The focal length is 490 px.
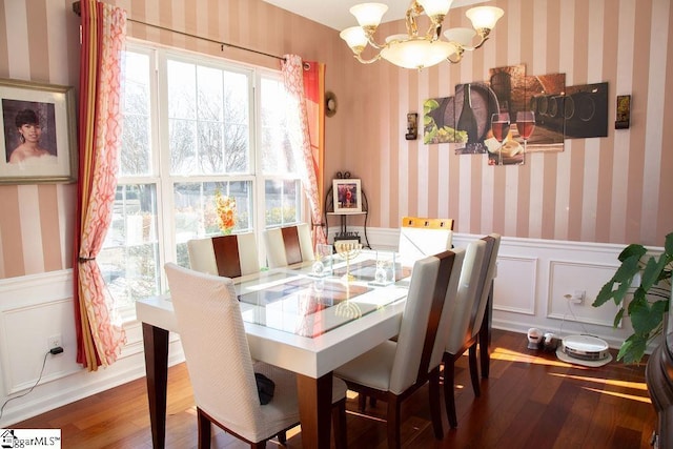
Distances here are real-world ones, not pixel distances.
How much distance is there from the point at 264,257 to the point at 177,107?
4.73ft

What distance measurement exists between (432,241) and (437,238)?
5cm

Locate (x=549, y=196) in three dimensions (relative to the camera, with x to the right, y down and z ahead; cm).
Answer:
(175, -23, 403)

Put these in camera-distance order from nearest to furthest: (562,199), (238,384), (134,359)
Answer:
(238,384)
(134,359)
(562,199)

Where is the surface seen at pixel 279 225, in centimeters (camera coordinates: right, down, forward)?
(-52, 1, 448)

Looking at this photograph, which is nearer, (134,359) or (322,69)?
(134,359)

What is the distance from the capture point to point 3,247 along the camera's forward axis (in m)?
2.69

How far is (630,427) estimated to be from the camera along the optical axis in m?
2.63

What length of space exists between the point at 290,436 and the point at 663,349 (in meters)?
1.91

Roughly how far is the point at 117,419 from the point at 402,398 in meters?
1.66

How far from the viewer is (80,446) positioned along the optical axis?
249 cm

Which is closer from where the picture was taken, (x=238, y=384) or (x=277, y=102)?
(x=238, y=384)

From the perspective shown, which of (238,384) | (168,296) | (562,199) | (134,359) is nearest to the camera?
(238,384)

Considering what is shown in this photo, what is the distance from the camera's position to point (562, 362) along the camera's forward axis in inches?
140

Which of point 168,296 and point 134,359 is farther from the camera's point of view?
point 134,359

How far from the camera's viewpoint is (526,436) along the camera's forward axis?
2.55m

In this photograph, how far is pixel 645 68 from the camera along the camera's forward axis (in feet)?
11.7

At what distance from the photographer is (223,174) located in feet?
12.9

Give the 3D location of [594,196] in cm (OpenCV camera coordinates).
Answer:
(203, -22, 384)

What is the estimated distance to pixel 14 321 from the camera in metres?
2.74

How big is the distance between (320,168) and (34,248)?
2.47 m

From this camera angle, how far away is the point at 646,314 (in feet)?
9.68

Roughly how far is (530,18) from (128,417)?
13.5 ft
